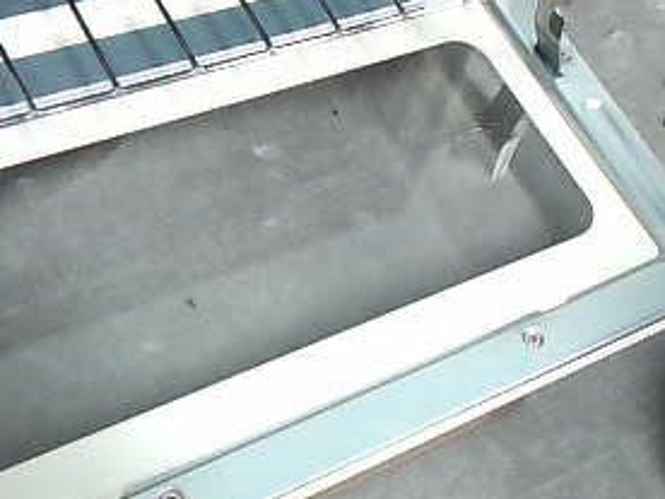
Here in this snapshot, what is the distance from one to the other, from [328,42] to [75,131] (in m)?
0.096

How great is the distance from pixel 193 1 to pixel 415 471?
6.63 inches

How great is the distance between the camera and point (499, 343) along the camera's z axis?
1.080ft

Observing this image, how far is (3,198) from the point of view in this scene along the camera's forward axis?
0.370 meters

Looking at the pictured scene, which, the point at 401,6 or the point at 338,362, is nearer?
the point at 338,362

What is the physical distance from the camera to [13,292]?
35.2cm

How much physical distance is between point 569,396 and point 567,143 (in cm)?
9.0

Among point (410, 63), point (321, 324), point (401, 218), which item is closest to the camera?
point (321, 324)

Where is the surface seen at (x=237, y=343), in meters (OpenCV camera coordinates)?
(-0.031, 0.031, 0.358)

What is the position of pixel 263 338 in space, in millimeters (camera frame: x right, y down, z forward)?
(-23, 29, 361)

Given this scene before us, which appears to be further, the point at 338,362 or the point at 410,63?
the point at 410,63

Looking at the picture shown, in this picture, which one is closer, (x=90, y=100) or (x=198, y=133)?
(x=90, y=100)

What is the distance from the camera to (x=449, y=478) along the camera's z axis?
348mm

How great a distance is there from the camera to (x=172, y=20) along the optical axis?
0.359 meters

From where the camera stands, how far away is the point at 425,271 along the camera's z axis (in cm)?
38.8

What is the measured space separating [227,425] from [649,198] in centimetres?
17.1

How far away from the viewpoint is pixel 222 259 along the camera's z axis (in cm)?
37.4

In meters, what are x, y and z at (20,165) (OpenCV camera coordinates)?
(-0.102, -0.027, 0.377)

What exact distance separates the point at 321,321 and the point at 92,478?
4.27 inches

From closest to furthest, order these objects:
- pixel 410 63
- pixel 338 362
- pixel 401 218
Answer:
pixel 338 362, pixel 401 218, pixel 410 63

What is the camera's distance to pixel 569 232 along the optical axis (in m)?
0.411

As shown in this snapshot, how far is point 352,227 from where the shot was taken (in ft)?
1.286
